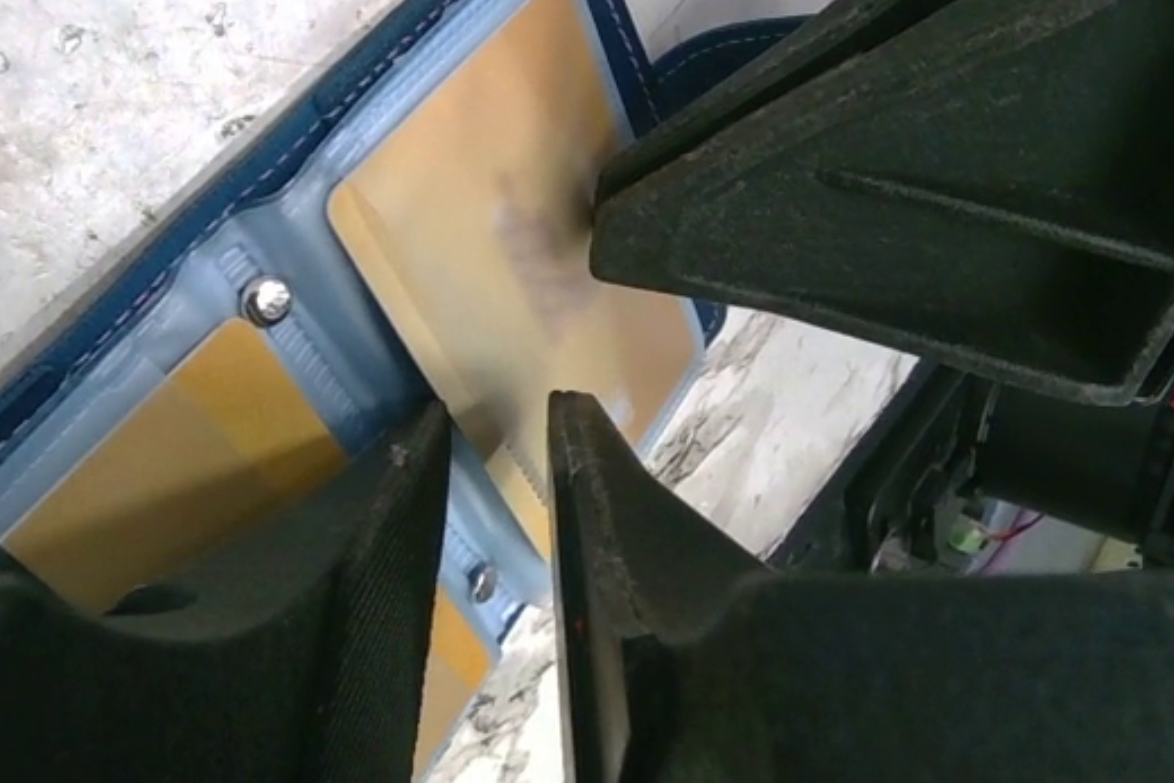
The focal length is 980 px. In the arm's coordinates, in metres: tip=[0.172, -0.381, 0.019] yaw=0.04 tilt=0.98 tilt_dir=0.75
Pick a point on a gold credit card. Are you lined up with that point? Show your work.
Gold credit card: pixel (459, 210)
Spot straight below the gripper: (478, 404)
Error right in the picture ~ -0.004 m
Error up in the picture ~ 0.031 m
Picture right, in the arm's axes = (cos(yaw), sin(yaw)) = (cos(0.04), sin(0.04)) = (0.999, 0.040)
Picture up, in the arm's axes = (-sin(yaw), cos(yaw)) = (-0.040, 0.999)
Move = error right * picture right + error up * picture up = -0.004 * (0.999, 0.040) + 0.031 * (-0.040, 0.999) = (-0.005, 0.031) m
Target = tip + move = (0.172, -0.381) + (-0.005, 0.031) = (0.167, -0.350) m
Distance to move = sqrt((-0.005)**2 + 0.031**2) = 0.031 m
Lined up (within 0.02 m)? 0.031 >= 0.02, so no
